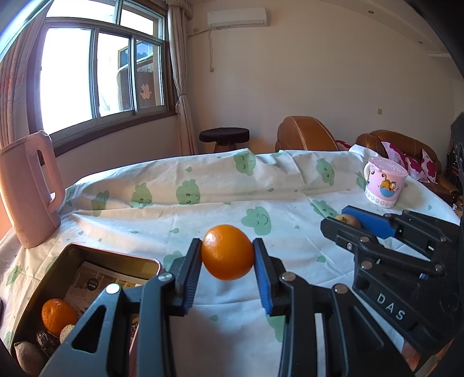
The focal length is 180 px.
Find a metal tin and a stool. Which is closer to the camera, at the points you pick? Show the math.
Metal tin: pixel (116, 256), depth ≈ 15.4 cm
Stool: pixel (225, 136), depth ≈ 185.9 cm
Depths: 15.4 < 185.9
Closer: metal tin
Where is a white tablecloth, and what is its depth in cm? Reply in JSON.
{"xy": [203, 209], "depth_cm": 29.1}
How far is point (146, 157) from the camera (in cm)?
160.0
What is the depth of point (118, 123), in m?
1.186
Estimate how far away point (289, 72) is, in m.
1.770
